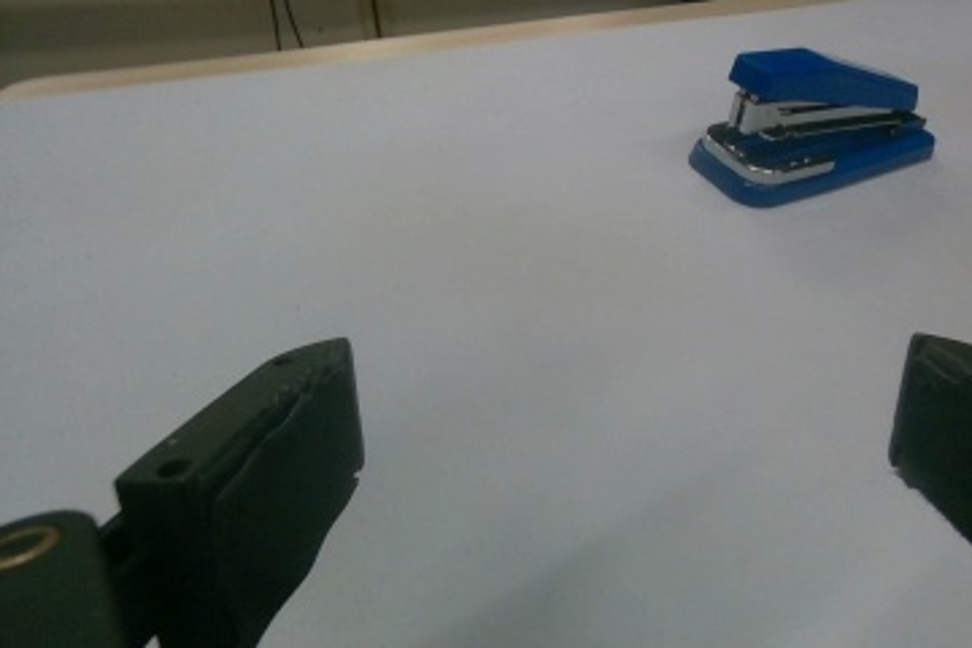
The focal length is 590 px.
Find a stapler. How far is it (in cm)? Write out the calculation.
Position in the image: (822, 128)
Endpoints: (694, 149), (915, 84)
Apparent size = sqrt((915 - 694)^2 + (149 - 84)^2) = 230 px
Actual size ≈ 11.7 cm
Distance = focal length * actual size / apparent size = 590 * 11.7 / 230 = 30.0 cm
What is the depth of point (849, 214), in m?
0.274
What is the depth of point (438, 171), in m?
0.284
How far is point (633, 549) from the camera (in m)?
0.154
